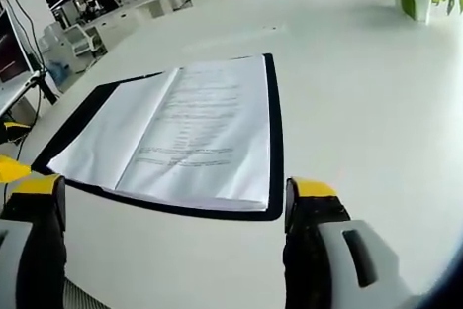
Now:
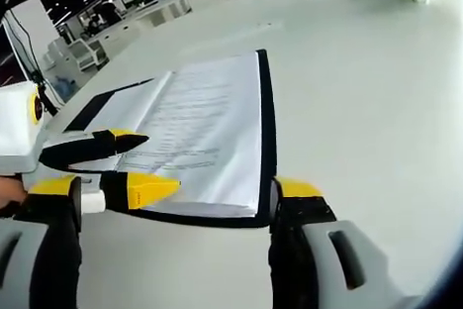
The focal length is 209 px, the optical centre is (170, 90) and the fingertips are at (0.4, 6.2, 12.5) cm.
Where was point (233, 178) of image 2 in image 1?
[247, 176]
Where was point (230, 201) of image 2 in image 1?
[244, 197]
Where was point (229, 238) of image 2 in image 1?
[241, 230]
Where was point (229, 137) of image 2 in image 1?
[241, 137]
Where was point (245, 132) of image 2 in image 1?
[256, 133]
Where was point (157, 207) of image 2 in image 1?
[175, 201]
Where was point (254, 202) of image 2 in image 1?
[266, 198]
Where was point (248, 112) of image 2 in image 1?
[258, 114]
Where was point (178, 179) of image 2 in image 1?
[194, 176]
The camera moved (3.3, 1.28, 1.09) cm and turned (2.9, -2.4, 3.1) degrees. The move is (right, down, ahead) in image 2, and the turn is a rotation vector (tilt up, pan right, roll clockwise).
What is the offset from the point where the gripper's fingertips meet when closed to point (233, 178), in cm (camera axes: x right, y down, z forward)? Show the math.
Same point in image 1: (247, 176)
Lens distortion: too large to triangulate
Depth ≈ 16.6 cm
Right of the camera ≈ 5.5 cm
Down from the camera ≈ 7.6 cm
From the fingertips = (right, down, depth) - fingertips = (5.5, 7.6, 16.6) - (0.4, 6.2, 12.5) = (5.1, 1.4, 4.1) cm
Would closing now pinch that exact spot? no
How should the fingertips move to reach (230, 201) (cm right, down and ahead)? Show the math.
Same point in image 1: (244, 197)
Lens distortion: too large to triangulate
Depth ≈ 14.8 cm
Right of the camera ≈ 4.8 cm
Down from the camera ≈ 9.0 cm
From the fingertips = (right, down, depth) - fingertips = (4.8, 9.0, 14.8) - (0.4, 6.2, 12.5) = (4.4, 2.8, 2.3) cm
Would closing now pinch that exact spot? no
